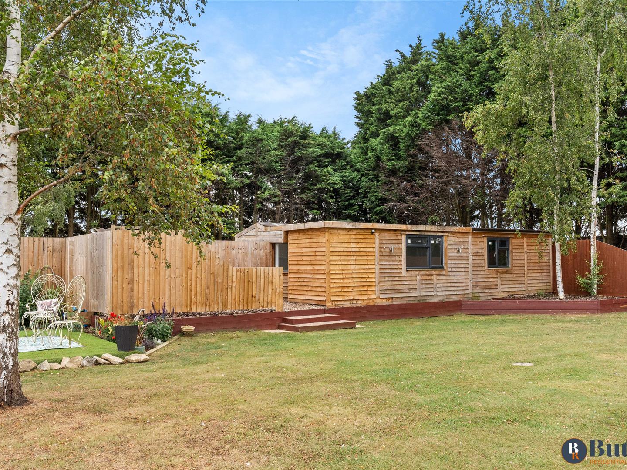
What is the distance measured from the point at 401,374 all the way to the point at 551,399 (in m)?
1.73

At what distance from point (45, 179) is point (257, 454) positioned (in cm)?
439

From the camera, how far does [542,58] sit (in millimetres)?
13514

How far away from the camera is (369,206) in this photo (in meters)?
25.6

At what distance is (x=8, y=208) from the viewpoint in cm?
459

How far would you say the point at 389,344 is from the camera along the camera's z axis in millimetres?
8348

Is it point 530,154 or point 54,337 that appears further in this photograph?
point 530,154

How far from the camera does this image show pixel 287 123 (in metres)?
26.3

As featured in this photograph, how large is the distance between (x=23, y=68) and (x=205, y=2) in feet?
12.1

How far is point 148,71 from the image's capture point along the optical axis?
15.2ft

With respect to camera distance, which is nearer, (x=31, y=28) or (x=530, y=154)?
(x=31, y=28)

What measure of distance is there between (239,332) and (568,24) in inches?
541

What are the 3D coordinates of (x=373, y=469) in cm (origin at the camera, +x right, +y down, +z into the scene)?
(40, 155, 324)

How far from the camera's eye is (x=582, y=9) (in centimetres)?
1369

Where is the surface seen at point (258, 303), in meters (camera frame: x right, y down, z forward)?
(-1.21, 1.50, 10.83)

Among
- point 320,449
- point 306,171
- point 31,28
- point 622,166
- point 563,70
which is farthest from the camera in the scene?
point 306,171

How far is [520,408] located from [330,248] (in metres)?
7.83

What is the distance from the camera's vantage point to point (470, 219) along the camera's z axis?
864 inches

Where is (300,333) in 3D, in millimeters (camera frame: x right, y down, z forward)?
(-272, 2017, 10071)

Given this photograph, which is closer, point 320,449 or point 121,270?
point 320,449

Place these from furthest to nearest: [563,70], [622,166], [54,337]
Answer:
[622,166]
[563,70]
[54,337]

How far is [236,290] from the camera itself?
1064 centimetres

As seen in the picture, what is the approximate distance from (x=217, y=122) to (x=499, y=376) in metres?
4.31
